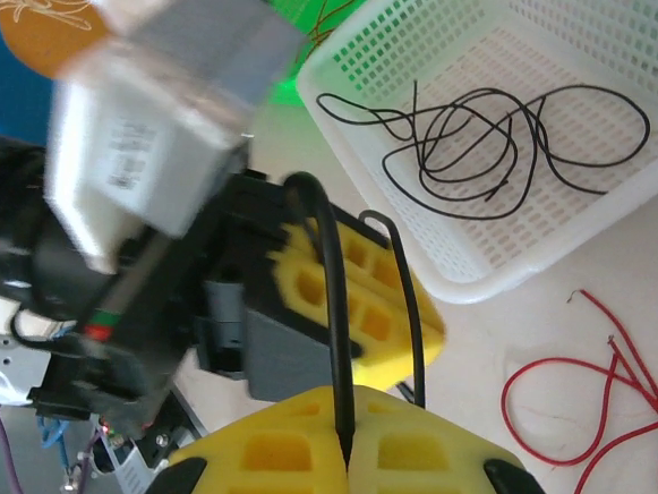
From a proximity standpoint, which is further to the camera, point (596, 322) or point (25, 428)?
point (25, 428)

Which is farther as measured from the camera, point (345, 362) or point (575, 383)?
point (575, 383)

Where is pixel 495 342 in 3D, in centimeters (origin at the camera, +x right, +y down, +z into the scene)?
(13.6, 7.8, 35.9)

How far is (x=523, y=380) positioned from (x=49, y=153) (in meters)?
0.334

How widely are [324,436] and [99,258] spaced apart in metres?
0.094

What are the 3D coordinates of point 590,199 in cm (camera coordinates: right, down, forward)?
(21.3, -3.8, 35.6)

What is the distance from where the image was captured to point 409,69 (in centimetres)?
51.1

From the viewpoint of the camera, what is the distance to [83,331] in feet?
0.371

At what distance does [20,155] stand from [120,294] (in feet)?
0.246

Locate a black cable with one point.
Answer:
(339,351)

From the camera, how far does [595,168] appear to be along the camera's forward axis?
14.36 inches

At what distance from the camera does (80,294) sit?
0.142 metres

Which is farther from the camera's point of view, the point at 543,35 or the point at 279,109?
the point at 279,109

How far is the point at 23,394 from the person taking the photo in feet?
1.426

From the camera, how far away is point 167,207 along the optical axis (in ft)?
0.367

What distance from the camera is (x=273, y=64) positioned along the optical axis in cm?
10.0

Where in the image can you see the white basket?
(511,255)

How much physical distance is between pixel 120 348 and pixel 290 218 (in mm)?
63

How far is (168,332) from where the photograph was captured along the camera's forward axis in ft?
0.410
